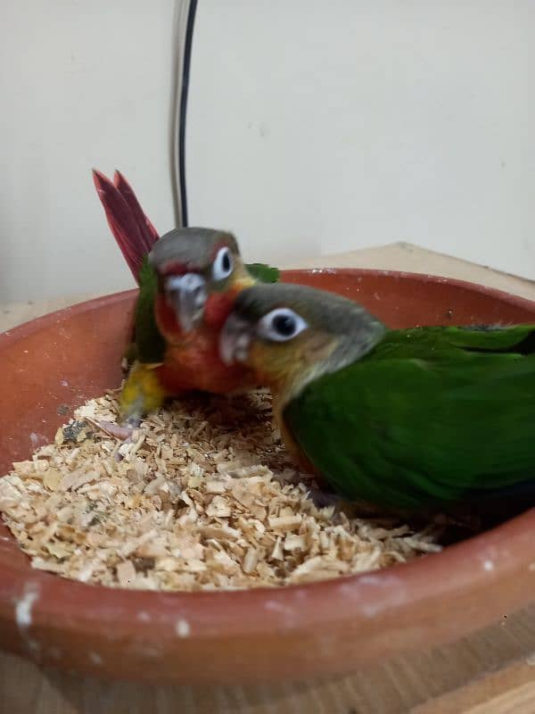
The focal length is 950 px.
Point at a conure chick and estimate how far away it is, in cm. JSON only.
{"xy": [176, 303], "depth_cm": 41.5}
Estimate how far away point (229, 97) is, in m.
0.615
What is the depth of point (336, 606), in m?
0.295
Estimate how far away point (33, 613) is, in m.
0.299
